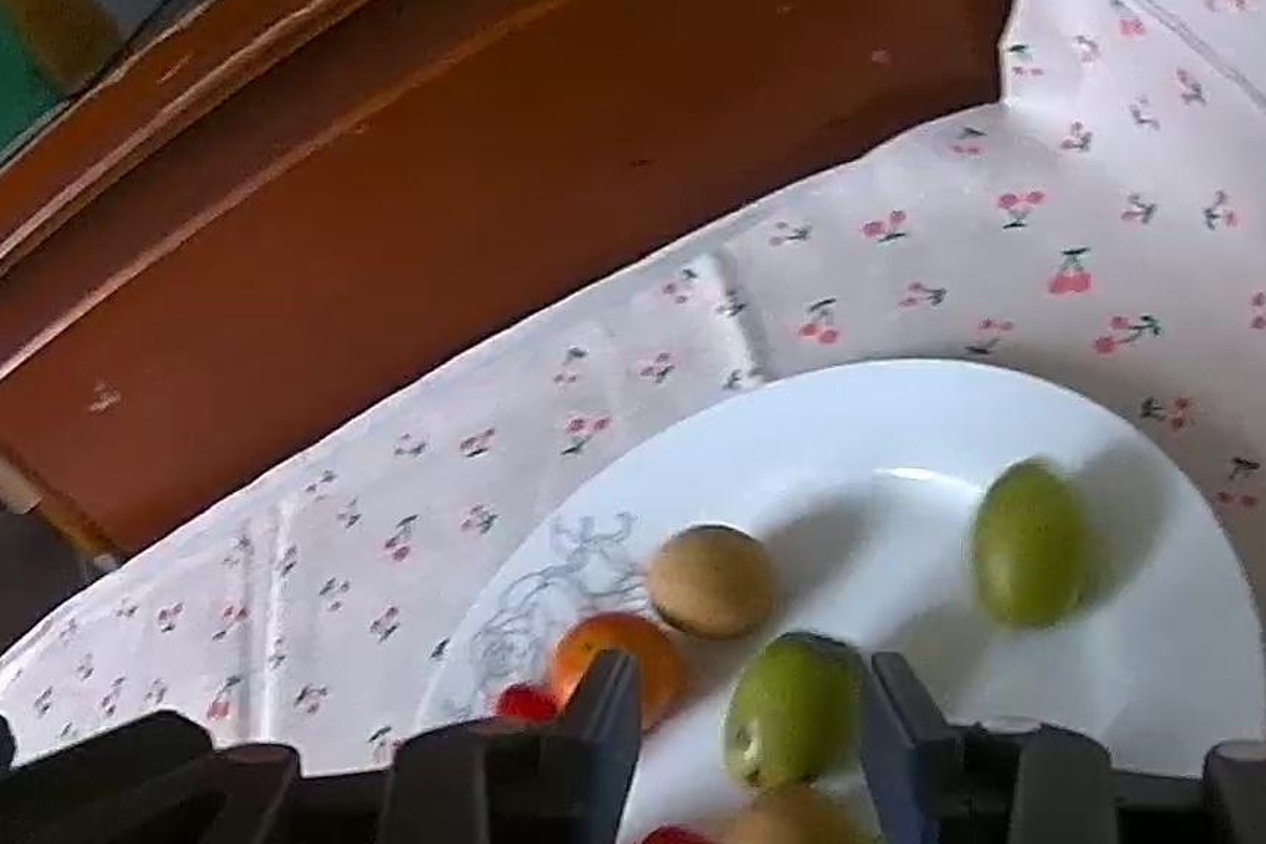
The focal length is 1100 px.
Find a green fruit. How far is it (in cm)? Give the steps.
Pixel: (1028, 523)
Edges: (1029, 461), (1029, 626)
Size in pixels = 626 − 461 = 165 px
True size ≈ 3.5 cm
Distance from the camera = focal length × true size ÷ size in pixels = 1100 × 3.5 ÷ 165 = 23.3 cm
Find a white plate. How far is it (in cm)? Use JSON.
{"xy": [864, 470], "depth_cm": 27.9}
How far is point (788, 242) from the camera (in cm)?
35.8
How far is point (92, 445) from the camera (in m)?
0.393
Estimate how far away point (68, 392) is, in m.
0.375
